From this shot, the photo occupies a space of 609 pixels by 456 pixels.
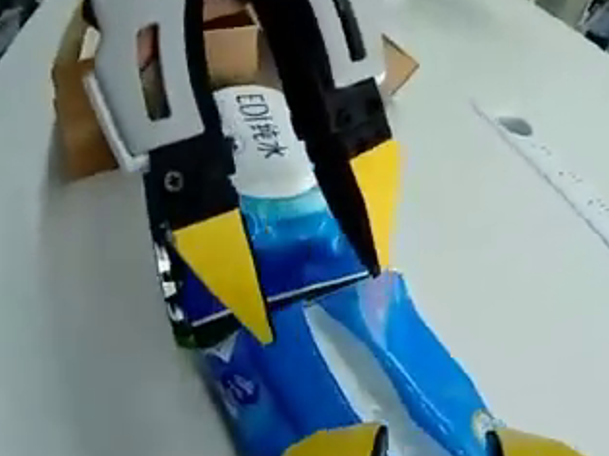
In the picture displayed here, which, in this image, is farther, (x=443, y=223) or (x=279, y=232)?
(x=443, y=223)

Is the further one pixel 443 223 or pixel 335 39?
pixel 443 223

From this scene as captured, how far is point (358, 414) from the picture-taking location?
5.09 inches

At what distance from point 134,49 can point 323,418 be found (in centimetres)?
12.9

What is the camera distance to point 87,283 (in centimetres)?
22.9

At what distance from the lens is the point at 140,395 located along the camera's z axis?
0.19 metres

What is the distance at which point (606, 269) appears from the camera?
252 mm

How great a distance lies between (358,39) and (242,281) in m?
0.08

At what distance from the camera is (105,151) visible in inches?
11.15

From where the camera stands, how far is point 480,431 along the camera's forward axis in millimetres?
125

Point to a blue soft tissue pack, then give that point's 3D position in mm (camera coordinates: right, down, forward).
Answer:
[362, 366], at (19, 51, 143)

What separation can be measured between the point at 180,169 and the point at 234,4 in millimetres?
67

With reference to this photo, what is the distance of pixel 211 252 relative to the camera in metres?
0.12

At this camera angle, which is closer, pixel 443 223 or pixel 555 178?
pixel 443 223

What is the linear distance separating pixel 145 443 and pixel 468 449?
0.15 meters

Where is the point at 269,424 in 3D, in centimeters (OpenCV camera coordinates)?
(-1.7, 7.3, 14.3)

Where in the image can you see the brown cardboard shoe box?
(76, 114)

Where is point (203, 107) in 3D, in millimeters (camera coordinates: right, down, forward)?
(-29, -32, 106)

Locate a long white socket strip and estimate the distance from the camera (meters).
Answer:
(596,203), 0.305 meters

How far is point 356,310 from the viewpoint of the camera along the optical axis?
0.16 metres
